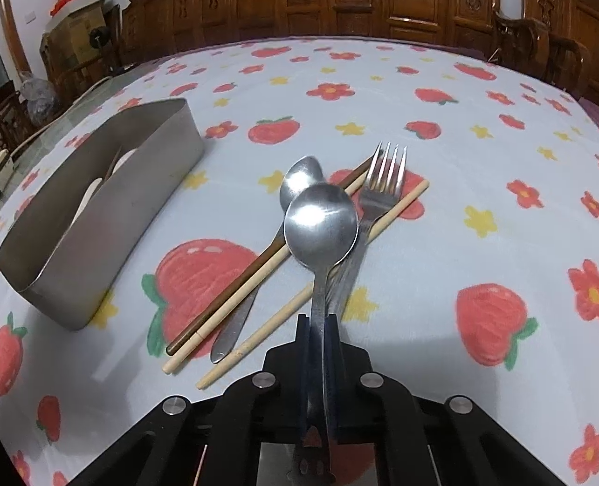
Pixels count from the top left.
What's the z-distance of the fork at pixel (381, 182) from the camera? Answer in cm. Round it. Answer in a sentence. Its depth is about 19 cm.
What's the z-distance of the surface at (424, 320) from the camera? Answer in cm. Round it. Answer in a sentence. It's 13 cm away.
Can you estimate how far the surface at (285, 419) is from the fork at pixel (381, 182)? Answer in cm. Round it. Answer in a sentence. I get 17 cm.
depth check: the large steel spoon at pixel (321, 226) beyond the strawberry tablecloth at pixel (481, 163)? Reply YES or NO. NO.
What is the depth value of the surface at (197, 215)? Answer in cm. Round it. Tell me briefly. 20 cm from the camera.
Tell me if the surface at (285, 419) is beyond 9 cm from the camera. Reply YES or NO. NO.
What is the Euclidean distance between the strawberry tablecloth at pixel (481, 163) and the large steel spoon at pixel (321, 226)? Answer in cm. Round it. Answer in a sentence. They're about 17 cm apart.
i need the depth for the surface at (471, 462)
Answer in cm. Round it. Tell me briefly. Roughly 4 cm.
